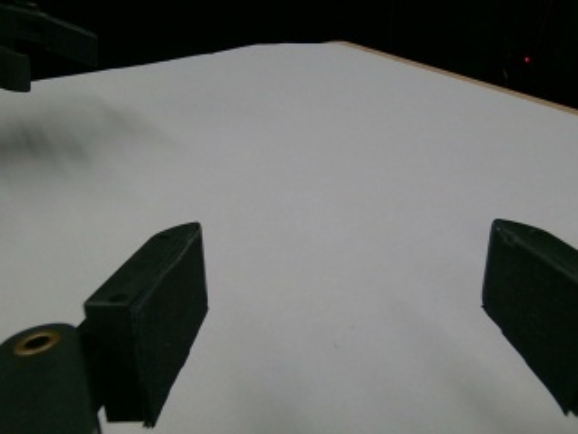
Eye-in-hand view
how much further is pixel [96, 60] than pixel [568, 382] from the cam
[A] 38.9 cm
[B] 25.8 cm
[B]
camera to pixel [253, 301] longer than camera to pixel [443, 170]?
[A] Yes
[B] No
[B]
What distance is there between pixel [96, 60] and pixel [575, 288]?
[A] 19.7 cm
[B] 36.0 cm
[B]
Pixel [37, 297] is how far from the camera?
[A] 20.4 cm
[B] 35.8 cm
[A]
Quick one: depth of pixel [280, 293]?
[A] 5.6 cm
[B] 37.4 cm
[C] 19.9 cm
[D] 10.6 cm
[C]
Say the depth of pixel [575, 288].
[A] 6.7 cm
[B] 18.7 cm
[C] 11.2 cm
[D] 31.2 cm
[A]
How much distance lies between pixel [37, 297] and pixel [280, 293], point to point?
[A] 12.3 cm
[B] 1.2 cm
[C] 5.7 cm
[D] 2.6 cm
[A]
